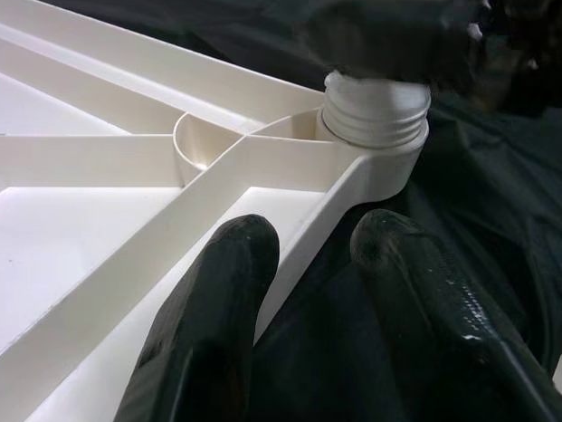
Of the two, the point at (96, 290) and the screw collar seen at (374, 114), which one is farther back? the screw collar seen at (374, 114)
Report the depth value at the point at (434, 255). 6.9 centimeters
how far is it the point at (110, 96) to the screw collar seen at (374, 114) 15.6 centimeters
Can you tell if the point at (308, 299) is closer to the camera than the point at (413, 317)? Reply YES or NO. NO
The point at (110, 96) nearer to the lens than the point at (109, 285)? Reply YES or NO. NO
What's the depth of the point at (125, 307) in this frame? 13.3 centimeters
